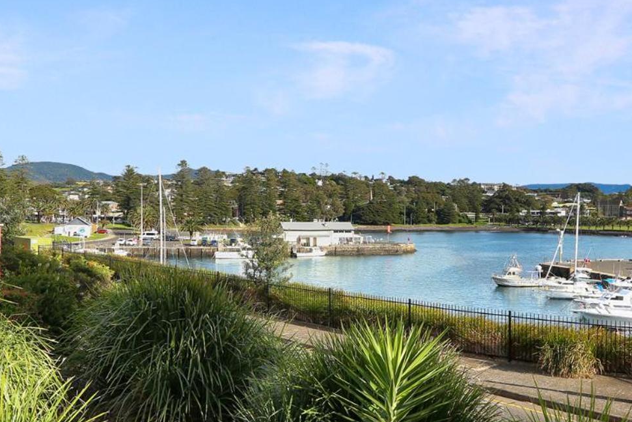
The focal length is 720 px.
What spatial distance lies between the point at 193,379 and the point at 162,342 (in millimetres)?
564

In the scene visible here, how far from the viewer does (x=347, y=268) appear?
69.0m

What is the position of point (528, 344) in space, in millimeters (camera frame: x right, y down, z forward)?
(4655, 2940, 15844)

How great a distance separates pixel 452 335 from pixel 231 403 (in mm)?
10559

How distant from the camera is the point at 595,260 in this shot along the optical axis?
64.2 meters

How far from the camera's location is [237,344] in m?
7.79

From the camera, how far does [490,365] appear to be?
15.4 meters

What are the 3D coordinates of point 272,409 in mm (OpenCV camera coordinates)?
(-360, 1642, 5935)

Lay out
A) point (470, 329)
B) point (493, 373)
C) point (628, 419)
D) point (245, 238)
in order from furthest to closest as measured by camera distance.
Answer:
point (245, 238), point (470, 329), point (493, 373), point (628, 419)

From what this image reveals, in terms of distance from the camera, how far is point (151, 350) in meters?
7.62

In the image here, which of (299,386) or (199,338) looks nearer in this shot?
(299,386)

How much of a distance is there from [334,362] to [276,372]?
2.42 feet

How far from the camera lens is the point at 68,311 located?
10050 mm

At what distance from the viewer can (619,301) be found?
111ft

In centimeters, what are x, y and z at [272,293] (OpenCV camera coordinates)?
(-144, 273, 2378)

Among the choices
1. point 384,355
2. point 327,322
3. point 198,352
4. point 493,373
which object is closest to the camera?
point 384,355

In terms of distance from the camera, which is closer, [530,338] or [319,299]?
[530,338]

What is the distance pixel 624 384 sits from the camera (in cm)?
1388

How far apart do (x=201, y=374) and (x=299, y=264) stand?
219 ft

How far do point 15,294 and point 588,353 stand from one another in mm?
10516

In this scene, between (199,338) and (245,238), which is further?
(245,238)

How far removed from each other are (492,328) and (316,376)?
11882 millimetres

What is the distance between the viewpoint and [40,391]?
4933 mm
